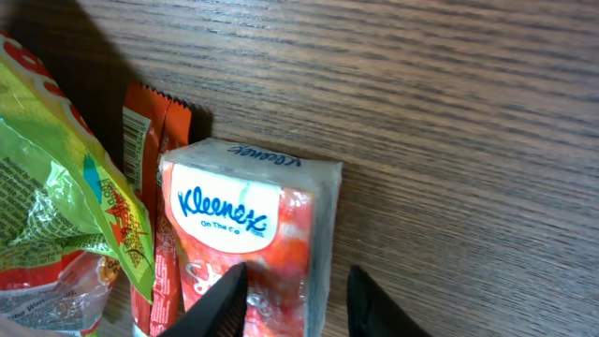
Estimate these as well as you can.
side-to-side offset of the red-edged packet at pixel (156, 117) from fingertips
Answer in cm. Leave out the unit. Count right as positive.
-5.3

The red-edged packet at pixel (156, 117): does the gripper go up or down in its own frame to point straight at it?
up

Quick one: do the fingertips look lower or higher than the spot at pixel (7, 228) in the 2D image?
lower

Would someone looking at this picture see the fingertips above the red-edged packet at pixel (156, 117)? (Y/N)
N

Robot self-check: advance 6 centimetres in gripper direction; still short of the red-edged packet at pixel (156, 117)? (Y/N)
N

